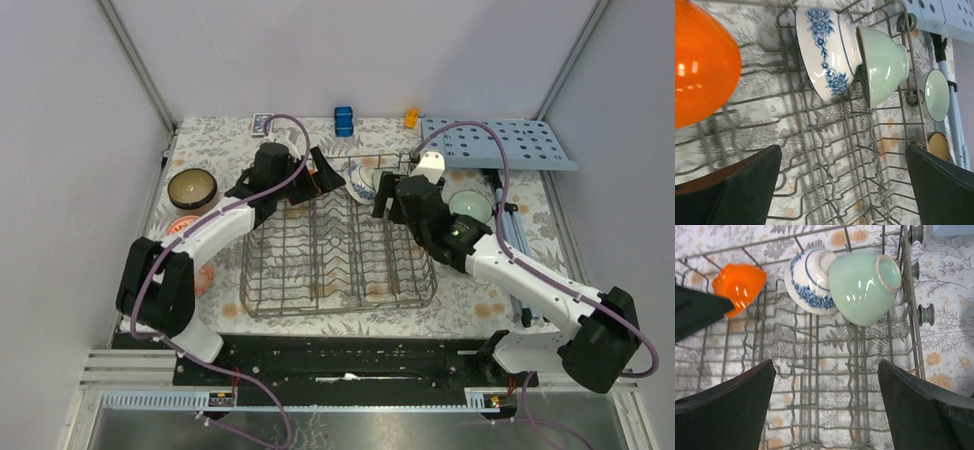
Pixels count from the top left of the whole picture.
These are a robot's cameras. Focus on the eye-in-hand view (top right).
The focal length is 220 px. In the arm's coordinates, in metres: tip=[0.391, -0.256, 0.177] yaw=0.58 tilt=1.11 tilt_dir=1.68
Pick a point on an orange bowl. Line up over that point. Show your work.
Orange bowl: pixel (679, 67)
Spot straight below the gripper: (759, 139)
Offset right in the image ~ -0.088 m
Offset up in the image ~ 0.056 m
Image right, in the arm's axes = (cos(yaw), sin(yaw)) = (cos(0.58), sin(0.58)) = (0.836, 0.548)
Image up, in the arm's axes = (-sin(yaw), cos(yaw)) = (-0.548, 0.836)
Move = offset right * image right + offset up * image up = -0.088 * (0.836, 0.548) + 0.056 * (-0.548, 0.836) = (-0.104, -0.001) m
Target = tip + move = (0.391, -0.256) + (-0.104, -0.001) = (0.287, -0.257) m
Length of the move = sqrt((-0.104)**2 + (-0.001)**2) = 0.104 m
Lined up before the move (within 0.02 m)? 0.104 >= 0.02, so no
